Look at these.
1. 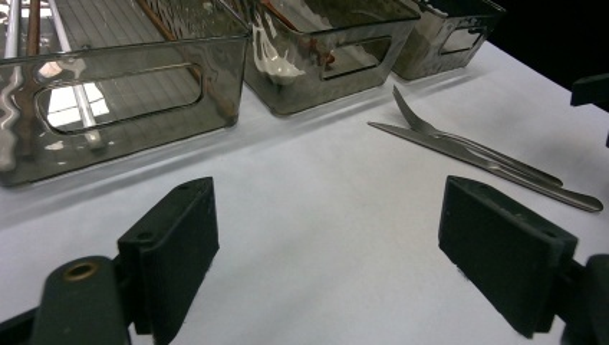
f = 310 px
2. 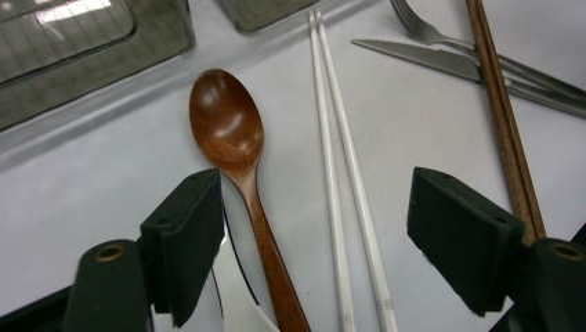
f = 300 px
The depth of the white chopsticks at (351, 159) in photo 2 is 19cm.
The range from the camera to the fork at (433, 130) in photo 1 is 31cm.
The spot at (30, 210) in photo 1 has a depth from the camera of 17cm.
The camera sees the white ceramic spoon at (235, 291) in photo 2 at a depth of 16cm.
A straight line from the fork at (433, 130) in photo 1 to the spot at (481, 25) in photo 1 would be 16cm long.
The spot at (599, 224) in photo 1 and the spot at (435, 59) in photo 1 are 23cm apart.
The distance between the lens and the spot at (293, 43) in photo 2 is 22cm.
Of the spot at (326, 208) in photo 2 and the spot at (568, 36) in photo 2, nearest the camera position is the spot at (326, 208) in photo 2.
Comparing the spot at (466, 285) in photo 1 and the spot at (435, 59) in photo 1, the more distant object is the spot at (435, 59) in photo 1.
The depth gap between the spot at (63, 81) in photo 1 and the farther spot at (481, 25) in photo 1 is 21cm.
